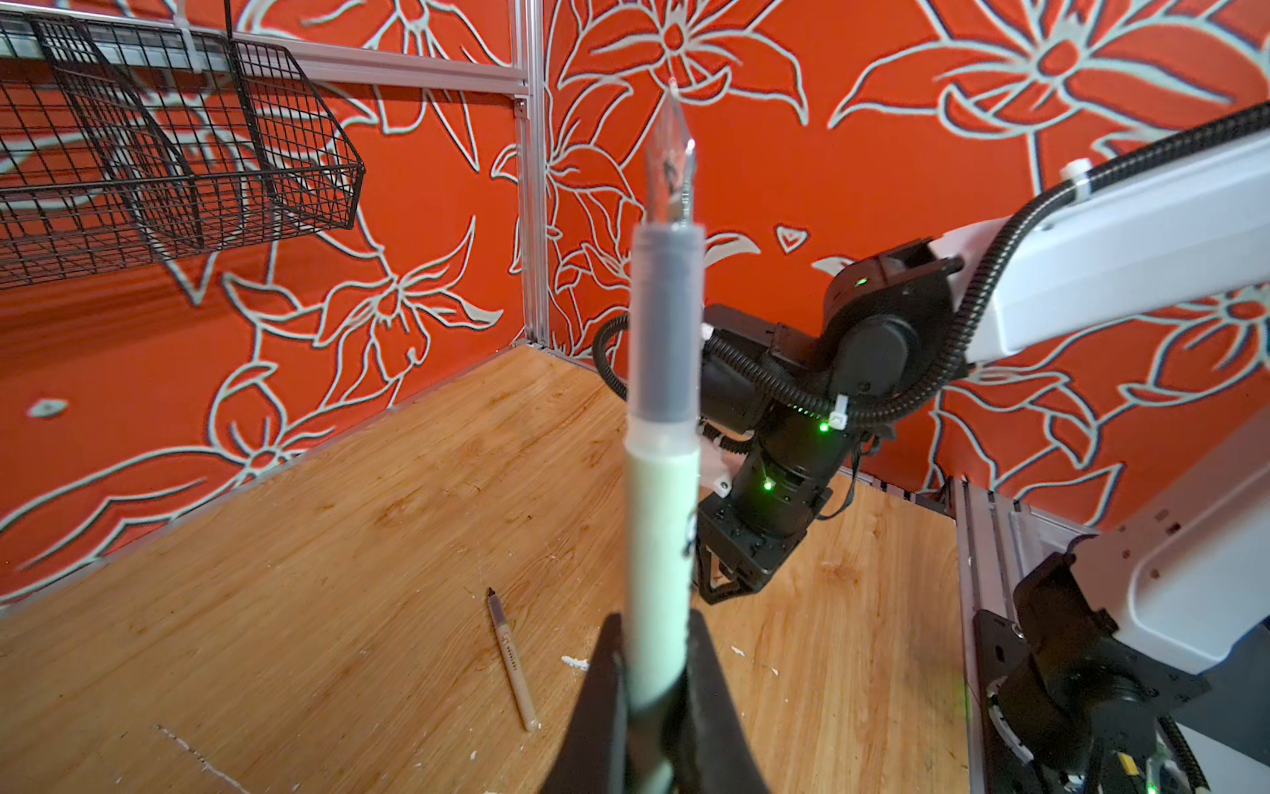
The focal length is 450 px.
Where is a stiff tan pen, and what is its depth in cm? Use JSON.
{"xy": [491, 597], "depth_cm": 40.7}
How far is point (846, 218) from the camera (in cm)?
55.9
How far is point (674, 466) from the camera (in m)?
0.07
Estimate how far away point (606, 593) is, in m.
0.43
